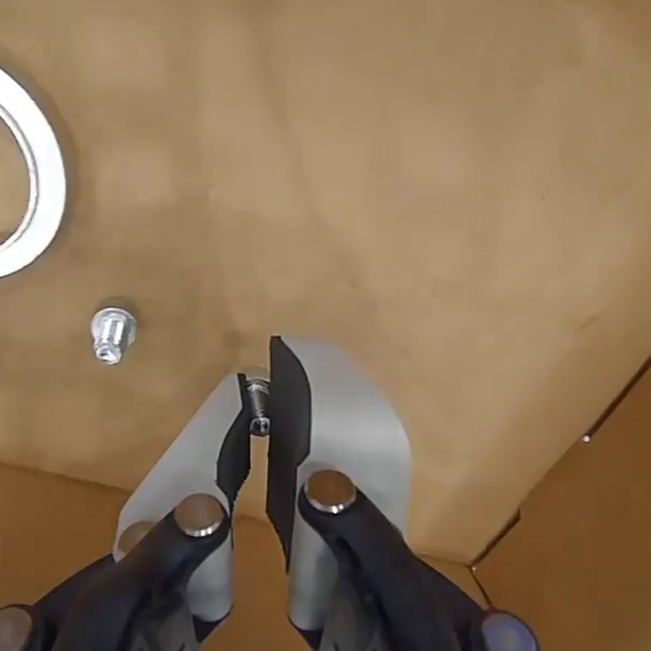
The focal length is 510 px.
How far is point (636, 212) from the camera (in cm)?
15.0
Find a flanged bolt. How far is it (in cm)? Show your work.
Position in the image: (109, 332)
Opposite edges: (113, 305), (113, 364)
Apparent span = 364 - 305 = 59 px
Physical span ≈ 1.6 cm
Depth = focal length * physical span / apparent span = 510 * 1.6 / 59 = 13.8 cm
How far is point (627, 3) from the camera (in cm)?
12.2
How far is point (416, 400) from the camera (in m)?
0.17
